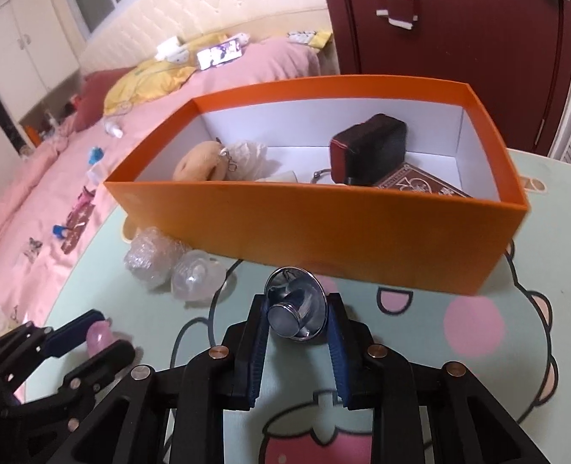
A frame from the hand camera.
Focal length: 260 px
What's the depth of pixel (353, 146) in this frame? Answer: ~14.6 cm.
Give me the range from the camera to pixel (404, 156). Answer: ~17.2 cm.
I'd like the distance from the camera to pixel (161, 137). Answer: ~19.7 cm.
depth from camera for pixel (300, 226) Answer: ~11.1 cm.
Estimate the distance between the camera and pixel (159, 336). Answer: ~14.2 cm.
